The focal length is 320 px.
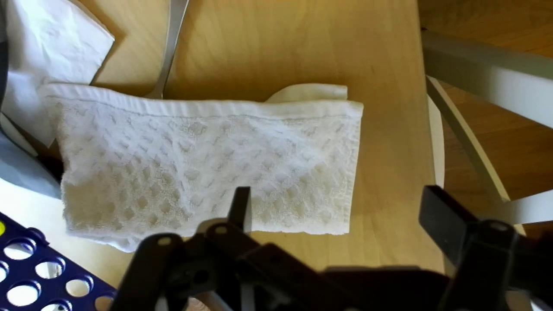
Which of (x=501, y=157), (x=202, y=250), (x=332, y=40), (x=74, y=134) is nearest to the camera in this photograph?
(x=202, y=250)

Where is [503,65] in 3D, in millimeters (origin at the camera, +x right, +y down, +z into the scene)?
(167, -69, 237)

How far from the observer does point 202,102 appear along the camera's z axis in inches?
10.15

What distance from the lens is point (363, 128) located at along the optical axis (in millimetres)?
263

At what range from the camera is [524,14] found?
2.493ft

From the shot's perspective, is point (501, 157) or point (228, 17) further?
point (501, 157)

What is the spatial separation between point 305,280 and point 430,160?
0.22 meters

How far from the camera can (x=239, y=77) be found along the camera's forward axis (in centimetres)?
26.3

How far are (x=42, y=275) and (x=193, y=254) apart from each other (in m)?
0.34

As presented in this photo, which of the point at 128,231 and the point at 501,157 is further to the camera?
the point at 501,157

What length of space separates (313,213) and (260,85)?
124 millimetres

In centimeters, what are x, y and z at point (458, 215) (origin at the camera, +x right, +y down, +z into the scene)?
(7.2, 2.4, 12.7)

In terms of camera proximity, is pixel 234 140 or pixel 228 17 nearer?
pixel 228 17

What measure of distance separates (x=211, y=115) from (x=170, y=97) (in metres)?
0.05

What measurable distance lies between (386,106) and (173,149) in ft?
0.62

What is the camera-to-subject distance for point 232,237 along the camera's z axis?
0.360 ft

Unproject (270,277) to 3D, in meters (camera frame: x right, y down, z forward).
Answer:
(-0.002, 0.032, 0.084)

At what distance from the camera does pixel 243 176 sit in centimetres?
29.6

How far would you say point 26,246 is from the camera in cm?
34.2

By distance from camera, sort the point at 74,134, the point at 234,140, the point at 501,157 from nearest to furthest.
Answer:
the point at 234,140 → the point at 74,134 → the point at 501,157

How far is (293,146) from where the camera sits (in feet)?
0.89

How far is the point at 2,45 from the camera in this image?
0.28 metres
